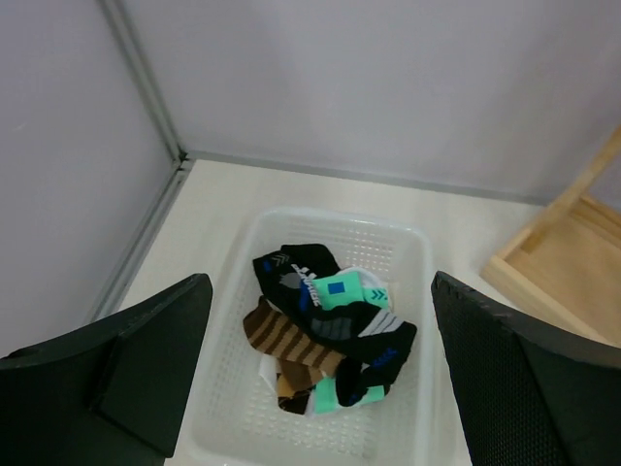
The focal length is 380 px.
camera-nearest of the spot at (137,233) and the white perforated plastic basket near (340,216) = white perforated plastic basket near (340,216)
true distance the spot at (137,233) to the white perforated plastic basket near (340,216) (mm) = 411
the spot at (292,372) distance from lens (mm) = 494
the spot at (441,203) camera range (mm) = 710
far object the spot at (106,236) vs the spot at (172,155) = spot at (172,155)
